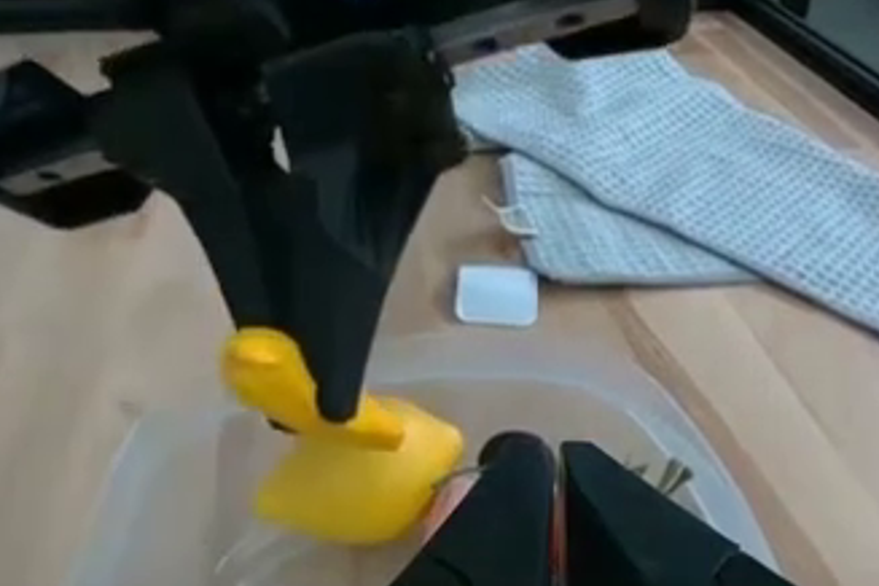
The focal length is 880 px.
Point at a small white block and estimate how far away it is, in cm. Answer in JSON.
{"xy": [495, 294], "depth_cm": 39.3}
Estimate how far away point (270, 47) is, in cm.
17.5
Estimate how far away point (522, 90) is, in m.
0.566
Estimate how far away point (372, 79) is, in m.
0.166
